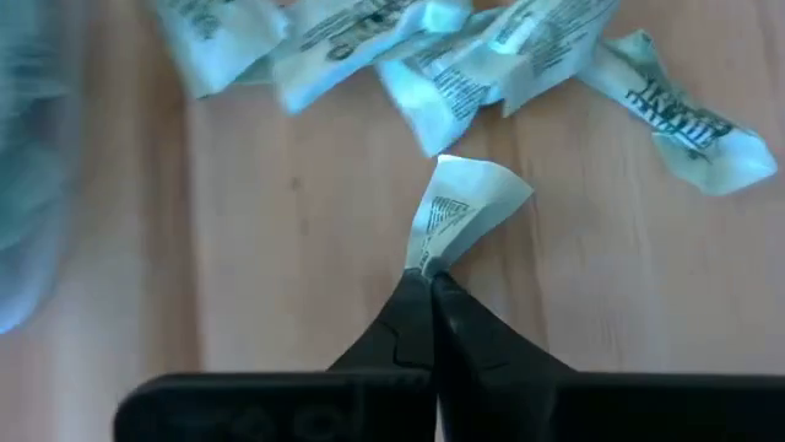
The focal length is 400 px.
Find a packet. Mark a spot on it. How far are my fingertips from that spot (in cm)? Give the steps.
Where the fingertips would meet: pixel (432, 294), depth ~ 11.0 cm
Packet: pixel (432, 251), depth ~ 10.7 cm
Forward = object depth - fingertip depth = 10.7 - 11.0 = -0.3 cm
Right of the fingertips ~ 0.0 cm
Down from the fingertips ~ -1.2 cm
Distance = sqrt(forward**2 + right**2 + down**2) = sqrt((-0.3)**2 + 0.0**2 + (-1.2)**2) = 1.2 cm
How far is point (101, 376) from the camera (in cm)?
11.2
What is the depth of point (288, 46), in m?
0.109
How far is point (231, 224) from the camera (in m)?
0.116
